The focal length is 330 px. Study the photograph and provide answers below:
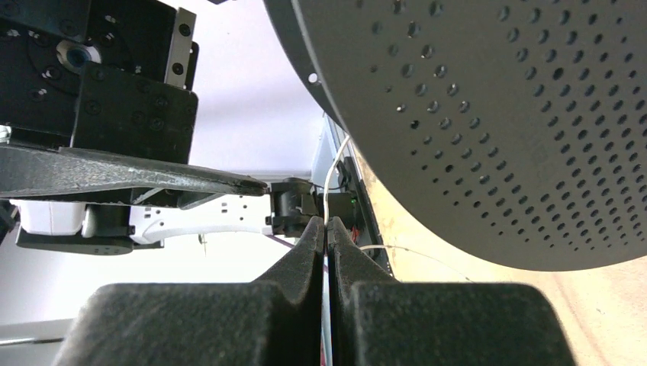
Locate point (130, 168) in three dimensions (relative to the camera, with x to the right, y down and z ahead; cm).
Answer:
(-7.0, -0.7, 11.5)

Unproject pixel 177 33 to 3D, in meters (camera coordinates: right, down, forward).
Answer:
(-0.078, -0.079, 0.168)

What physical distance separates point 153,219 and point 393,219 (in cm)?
33.3

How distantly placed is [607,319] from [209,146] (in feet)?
2.491

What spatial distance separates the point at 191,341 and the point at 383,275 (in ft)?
0.189

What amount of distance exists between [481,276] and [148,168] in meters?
0.271

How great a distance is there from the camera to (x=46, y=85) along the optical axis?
5.64 inches

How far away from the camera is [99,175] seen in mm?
117

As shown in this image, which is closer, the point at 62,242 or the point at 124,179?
the point at 124,179

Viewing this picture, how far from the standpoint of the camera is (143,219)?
46.1 cm

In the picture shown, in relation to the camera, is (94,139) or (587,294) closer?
(94,139)

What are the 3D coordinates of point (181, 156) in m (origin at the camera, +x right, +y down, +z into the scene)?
(-0.078, -0.017, 0.173)

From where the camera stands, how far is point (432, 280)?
14.11 inches

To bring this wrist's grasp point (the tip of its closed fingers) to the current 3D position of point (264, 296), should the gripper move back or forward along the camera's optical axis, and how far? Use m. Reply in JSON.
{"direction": "back", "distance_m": 0.116}

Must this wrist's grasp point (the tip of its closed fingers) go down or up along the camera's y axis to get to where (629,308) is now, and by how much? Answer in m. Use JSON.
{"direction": "down", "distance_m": 0.049}

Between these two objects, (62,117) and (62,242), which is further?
(62,242)

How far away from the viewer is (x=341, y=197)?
0.543 metres

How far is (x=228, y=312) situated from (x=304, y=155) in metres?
0.837

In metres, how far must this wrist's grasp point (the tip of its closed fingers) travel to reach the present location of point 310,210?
0.358

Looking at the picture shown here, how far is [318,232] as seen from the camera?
0.119m

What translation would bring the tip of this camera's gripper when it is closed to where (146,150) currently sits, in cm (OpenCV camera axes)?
(-8.8, -3.4, 1.2)

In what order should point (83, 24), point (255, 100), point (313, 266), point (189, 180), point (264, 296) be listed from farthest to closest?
1. point (255, 100)
2. point (83, 24)
3. point (189, 180)
4. point (313, 266)
5. point (264, 296)

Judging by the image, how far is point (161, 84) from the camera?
0.162 metres

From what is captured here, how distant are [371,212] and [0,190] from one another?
43.7cm

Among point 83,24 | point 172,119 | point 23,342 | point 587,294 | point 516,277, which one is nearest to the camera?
point 83,24

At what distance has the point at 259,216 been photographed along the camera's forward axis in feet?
1.602

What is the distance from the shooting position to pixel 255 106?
716 mm
